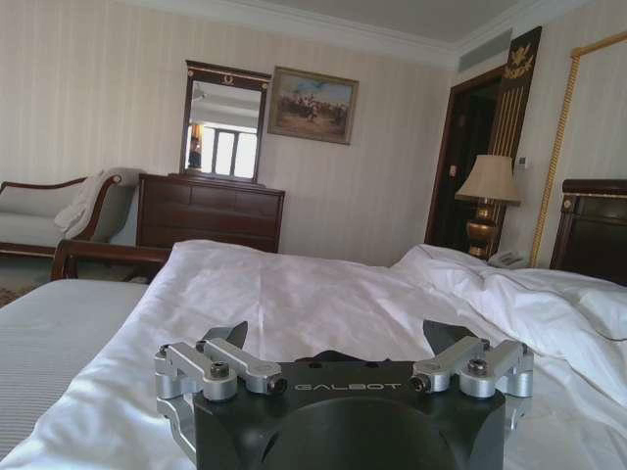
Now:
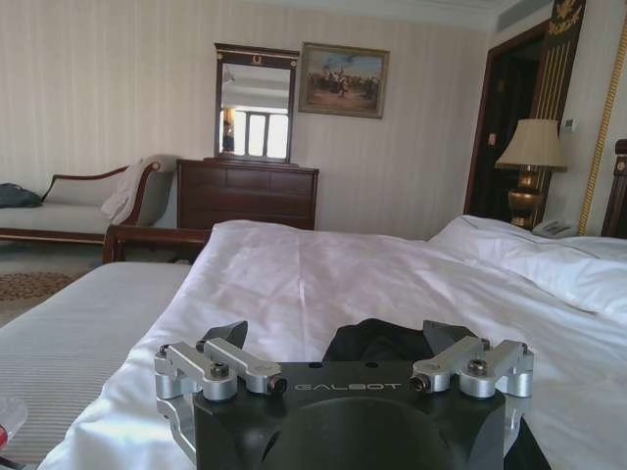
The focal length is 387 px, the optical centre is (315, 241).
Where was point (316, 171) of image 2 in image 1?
[283, 193]
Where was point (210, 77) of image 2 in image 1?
[179, 93]
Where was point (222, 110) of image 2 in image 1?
[191, 125]
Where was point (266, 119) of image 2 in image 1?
[235, 138]
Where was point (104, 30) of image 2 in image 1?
[70, 38]
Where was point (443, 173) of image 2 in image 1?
[406, 201]
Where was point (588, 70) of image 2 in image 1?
[539, 113]
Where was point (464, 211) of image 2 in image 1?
[425, 240]
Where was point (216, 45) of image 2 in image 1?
[187, 62]
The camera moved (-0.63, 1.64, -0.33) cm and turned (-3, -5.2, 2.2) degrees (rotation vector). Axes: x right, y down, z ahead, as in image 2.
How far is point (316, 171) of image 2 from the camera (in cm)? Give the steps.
Match in image 1: (283, 193)
Lens distortion: small
Without the rotation = (283, 193) rotated by (3, 5.2, -2.2) degrees = (316, 173)
Parallax in y = 173 - 171 = 2 px, too small to triangulate
Depth: about 323.5 cm
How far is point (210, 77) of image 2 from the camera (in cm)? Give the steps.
Match in image 1: (179, 93)
Lens distortion: small
Without the rotation = (179, 93) rotated by (3, 5.2, -2.2) degrees = (209, 79)
Parallax in y = 79 - 77 = 2 px, too small to triangulate
Depth: about 342.9 cm
